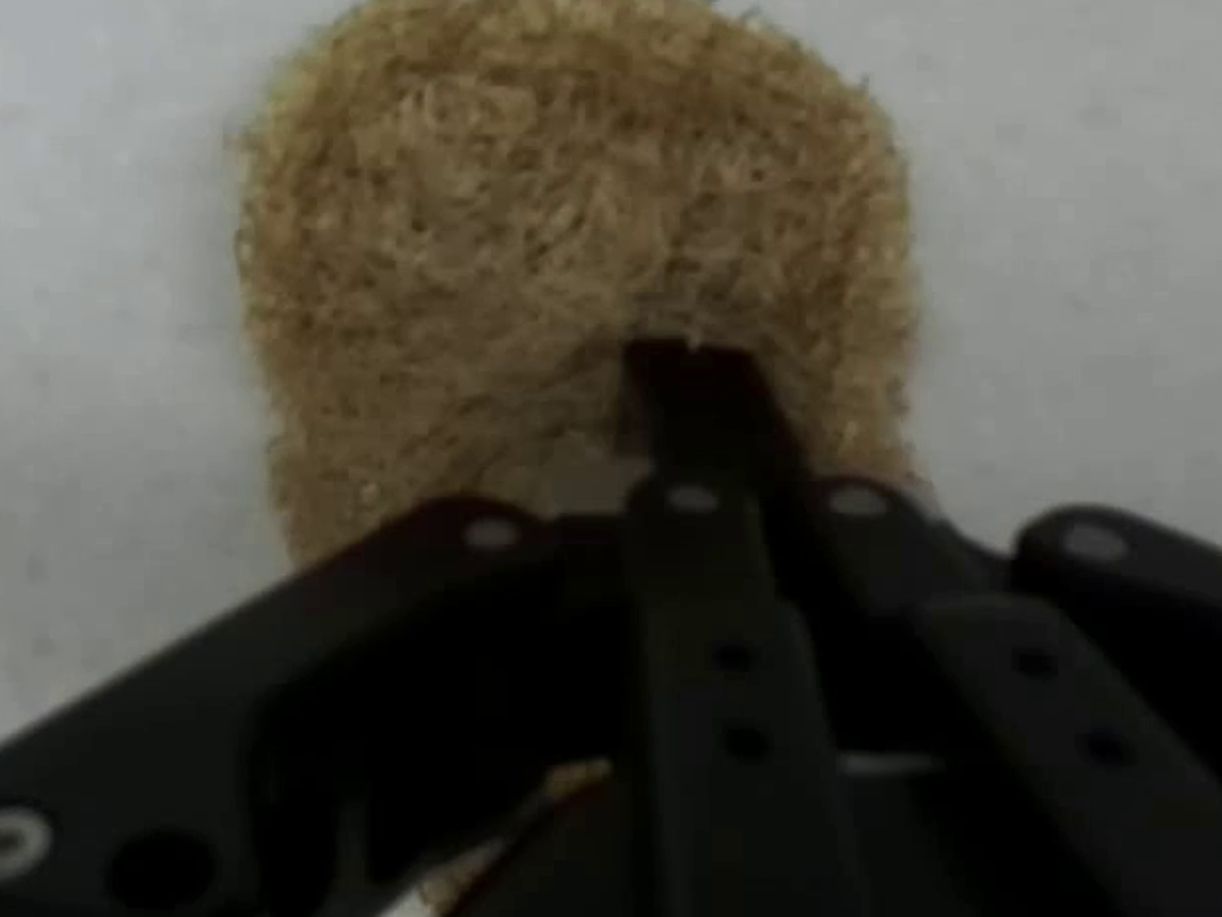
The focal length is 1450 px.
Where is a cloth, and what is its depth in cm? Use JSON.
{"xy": [509, 215], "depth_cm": 16.8}
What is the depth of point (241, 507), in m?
0.193
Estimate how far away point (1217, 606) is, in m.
0.112
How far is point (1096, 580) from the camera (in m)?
0.116
